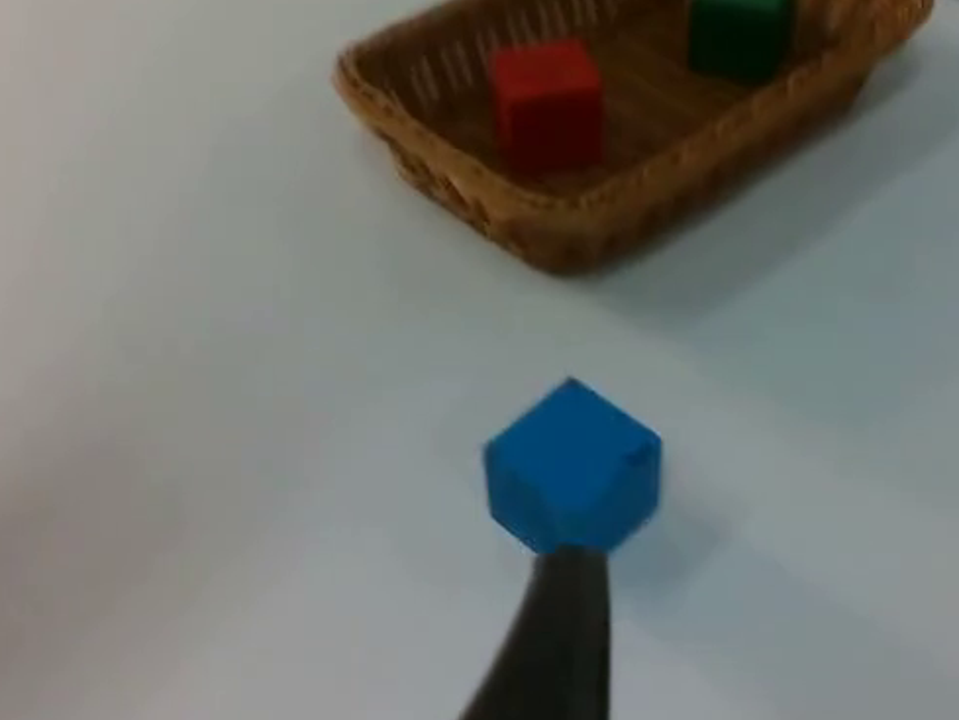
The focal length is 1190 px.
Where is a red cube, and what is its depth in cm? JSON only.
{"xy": [548, 85], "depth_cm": 59.6}
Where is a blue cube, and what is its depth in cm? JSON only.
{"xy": [575, 467], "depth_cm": 44.2}
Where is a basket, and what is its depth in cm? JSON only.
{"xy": [552, 216], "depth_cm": 51.9}
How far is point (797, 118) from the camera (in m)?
0.622
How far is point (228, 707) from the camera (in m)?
0.433
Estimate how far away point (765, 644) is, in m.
0.442
